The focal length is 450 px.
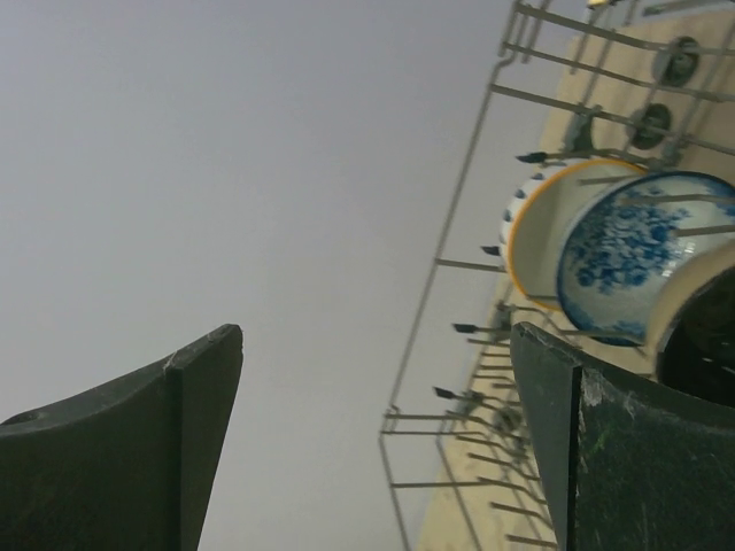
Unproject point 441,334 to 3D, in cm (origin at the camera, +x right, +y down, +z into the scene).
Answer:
(8.9, 7.1, 60.8)

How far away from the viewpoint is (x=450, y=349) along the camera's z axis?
2.034 ft

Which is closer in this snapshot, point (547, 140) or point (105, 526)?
point (105, 526)

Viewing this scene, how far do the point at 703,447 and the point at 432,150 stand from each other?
482 mm

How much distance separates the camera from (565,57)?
19.79 inches

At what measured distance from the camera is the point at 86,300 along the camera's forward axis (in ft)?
1.576

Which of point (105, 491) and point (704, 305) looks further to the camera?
point (704, 305)

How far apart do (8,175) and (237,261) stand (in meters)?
0.225

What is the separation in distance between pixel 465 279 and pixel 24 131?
1.618 feet

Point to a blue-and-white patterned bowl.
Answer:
(625, 258)

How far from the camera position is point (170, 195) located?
0.466 metres

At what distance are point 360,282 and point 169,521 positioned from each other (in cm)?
45.9

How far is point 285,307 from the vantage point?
54.4 cm

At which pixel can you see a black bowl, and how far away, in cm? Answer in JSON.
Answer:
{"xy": [701, 346], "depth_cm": 24.3}

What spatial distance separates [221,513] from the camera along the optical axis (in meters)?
0.643

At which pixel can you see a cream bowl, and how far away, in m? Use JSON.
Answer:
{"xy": [542, 223], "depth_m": 0.321}

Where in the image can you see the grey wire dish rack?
[457,265]

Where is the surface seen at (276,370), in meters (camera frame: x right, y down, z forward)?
(-0.126, 0.113, 0.574)

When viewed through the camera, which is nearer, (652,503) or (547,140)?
(652,503)

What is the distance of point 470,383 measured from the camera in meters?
0.641

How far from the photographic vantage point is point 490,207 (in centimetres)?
55.3
